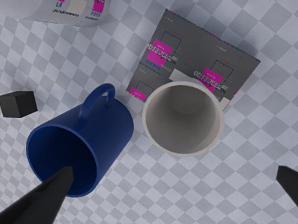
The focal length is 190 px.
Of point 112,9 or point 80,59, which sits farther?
point 80,59

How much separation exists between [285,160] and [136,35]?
0.248 m

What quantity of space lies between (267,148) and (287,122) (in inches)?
1.60

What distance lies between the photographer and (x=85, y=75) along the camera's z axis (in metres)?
0.280

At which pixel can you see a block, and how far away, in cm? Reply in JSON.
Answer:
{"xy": [17, 104], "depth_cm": 28.8}

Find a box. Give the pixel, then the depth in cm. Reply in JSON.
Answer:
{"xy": [192, 59], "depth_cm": 21.7}

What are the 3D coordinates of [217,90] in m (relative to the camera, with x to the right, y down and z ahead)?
(0.078, -0.025, 0.221)

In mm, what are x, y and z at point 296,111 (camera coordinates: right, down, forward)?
(173, -1, 228)

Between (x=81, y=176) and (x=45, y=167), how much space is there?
1.71 inches

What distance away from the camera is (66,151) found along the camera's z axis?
26.5cm

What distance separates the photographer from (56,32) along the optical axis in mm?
269

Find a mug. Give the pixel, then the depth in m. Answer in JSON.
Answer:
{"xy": [72, 151], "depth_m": 0.272}

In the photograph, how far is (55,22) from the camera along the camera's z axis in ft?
0.620

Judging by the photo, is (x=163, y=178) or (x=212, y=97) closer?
(x=212, y=97)

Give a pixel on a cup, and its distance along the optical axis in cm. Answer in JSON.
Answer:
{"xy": [183, 118], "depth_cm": 22.6}

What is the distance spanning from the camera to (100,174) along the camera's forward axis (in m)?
0.197

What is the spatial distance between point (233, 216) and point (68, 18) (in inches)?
13.51

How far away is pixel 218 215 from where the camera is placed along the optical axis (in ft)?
0.997

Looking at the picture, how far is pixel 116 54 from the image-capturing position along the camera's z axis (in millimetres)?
258

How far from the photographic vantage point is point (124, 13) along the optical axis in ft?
0.779
